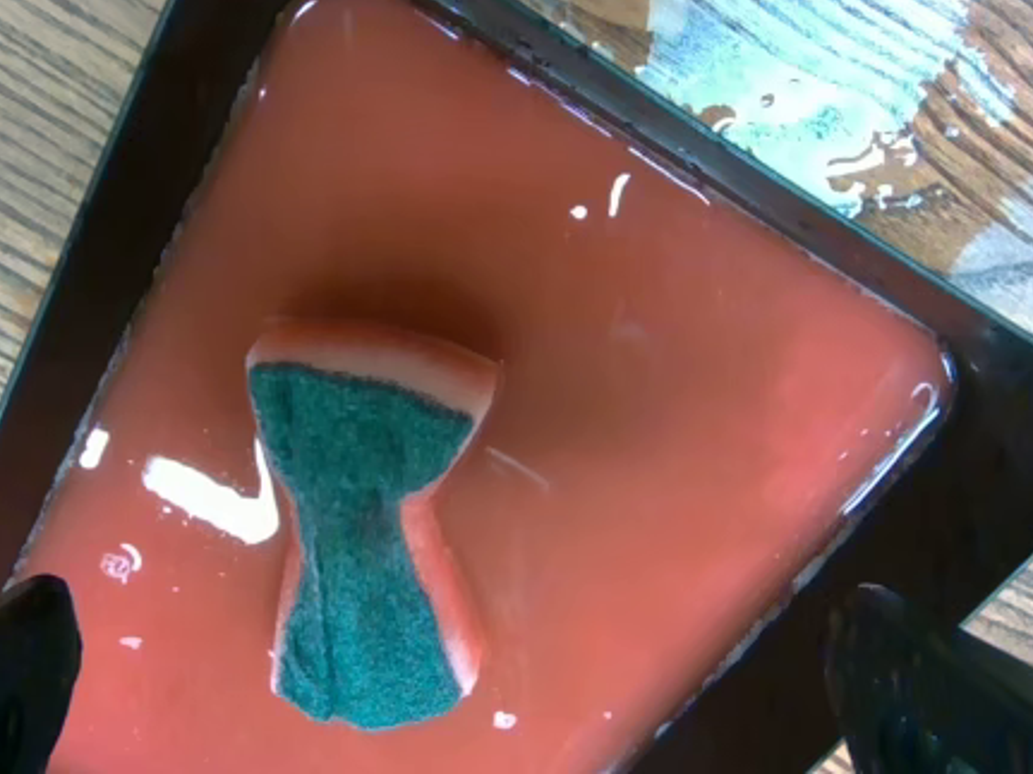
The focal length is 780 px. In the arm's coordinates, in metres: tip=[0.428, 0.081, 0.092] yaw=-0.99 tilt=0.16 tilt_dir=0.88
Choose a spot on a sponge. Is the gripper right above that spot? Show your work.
Sponge: pixel (370, 394)
Going straight down, the gripper lands at: (468, 409)
Gap right in the image ~ -0.019 m
Gap up in the image ~ 0.003 m
Image right, in the arm's axes = (cos(yaw), sin(yaw)) = (cos(-0.99), sin(-0.99)) = (0.549, -0.836)
Image up, in the arm's axes = (-sin(yaw), cos(yaw)) = (0.836, 0.549)
Move = gap right * image right + gap up * image up = -0.019 * (0.549, -0.836) + 0.003 * (0.836, 0.549) = (-0.008, 0.018) m
New position = tip + move = (0.428, 0.081) + (-0.008, 0.018) = (0.420, 0.099) m
Distance to move = sqrt((-0.008)**2 + 0.018**2) = 0.01970 m
Lined up (within 0.02 m)? 0.01970 < 0.02, so yes
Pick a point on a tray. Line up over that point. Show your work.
Tray: pixel (993, 487)
Going straight down, the gripper lands at: (468, 409)
Gap right in the image ~ 0.115 m
Gap up in the image ~ -0.018 m
Image right, in the arm's axes = (cos(yaw), sin(yaw)) = (cos(-0.99), sin(-0.99)) = (0.549, -0.836)
Image up, in the arm's axes = (-sin(yaw), cos(yaw)) = (0.836, 0.549)
Move = gap right * image right + gap up * image up = 0.115 * (0.549, -0.836) + (-0.018) * (0.836, 0.549) = (0.048, -0.106) m
New position = tip + move = (0.428, 0.081) + (0.048, -0.106) = (0.476, -0.025) m
Distance to move = sqrt(0.048**2 + (-0.106)**2) = 0.116 m
Lined up already (within 0.02 m)? 0.116 >= 0.02, so no
